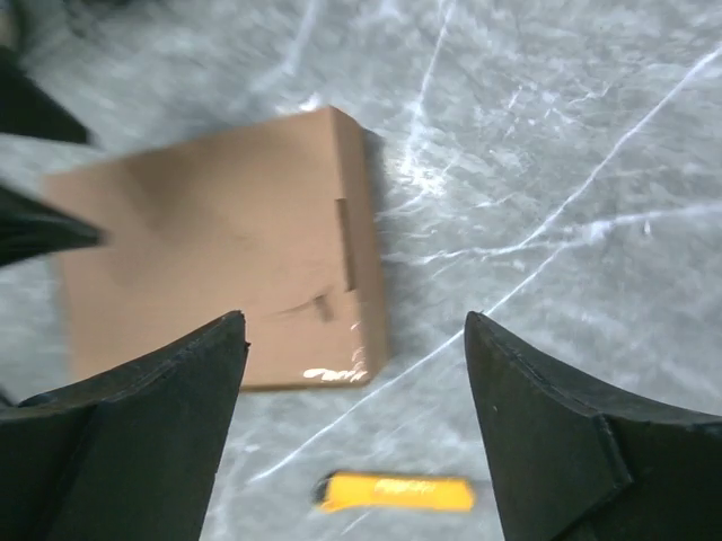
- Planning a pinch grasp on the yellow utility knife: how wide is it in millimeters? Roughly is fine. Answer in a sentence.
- The real width of the yellow utility knife is roughly 23 millimetres.
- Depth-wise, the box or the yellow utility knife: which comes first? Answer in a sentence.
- Of the box and the yellow utility knife, the camera is closer to the box.
